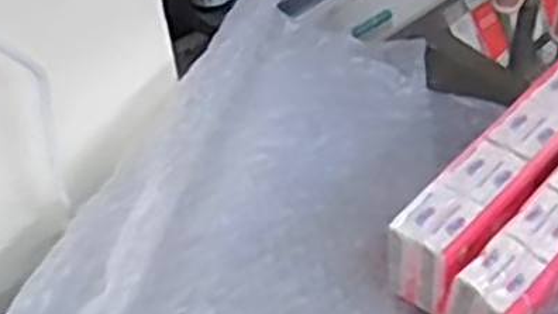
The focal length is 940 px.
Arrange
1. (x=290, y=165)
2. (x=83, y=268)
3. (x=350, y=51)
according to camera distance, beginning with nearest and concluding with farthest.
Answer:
(x=83, y=268) → (x=290, y=165) → (x=350, y=51)

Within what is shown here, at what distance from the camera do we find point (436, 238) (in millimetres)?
613

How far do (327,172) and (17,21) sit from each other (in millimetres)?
261

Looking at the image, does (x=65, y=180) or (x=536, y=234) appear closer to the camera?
(x=536, y=234)

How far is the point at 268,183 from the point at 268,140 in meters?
0.04

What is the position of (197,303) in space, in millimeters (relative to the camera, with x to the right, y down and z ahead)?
(-56, 101, 659)

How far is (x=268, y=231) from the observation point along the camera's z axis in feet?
2.33

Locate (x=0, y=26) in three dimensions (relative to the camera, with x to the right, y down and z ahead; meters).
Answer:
(-0.180, -0.085, 0.626)

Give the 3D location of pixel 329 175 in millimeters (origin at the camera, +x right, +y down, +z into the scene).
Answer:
(40, 15, 750)

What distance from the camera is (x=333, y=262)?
2.280 feet

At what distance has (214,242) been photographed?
69.8cm

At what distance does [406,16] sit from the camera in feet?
4.82

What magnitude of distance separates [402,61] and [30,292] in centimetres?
37.1

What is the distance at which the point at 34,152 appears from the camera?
2.281 feet

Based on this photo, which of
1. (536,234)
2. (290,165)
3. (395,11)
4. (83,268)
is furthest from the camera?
(395,11)

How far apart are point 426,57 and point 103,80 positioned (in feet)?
0.96

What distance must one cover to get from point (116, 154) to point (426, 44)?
30.2cm

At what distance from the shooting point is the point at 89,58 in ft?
2.28

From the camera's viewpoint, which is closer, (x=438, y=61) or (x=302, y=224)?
(x=302, y=224)

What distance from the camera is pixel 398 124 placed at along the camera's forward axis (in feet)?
2.58

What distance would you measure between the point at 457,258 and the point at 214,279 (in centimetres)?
17.5

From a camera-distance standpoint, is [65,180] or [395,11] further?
[395,11]

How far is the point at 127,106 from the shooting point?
0.74 meters
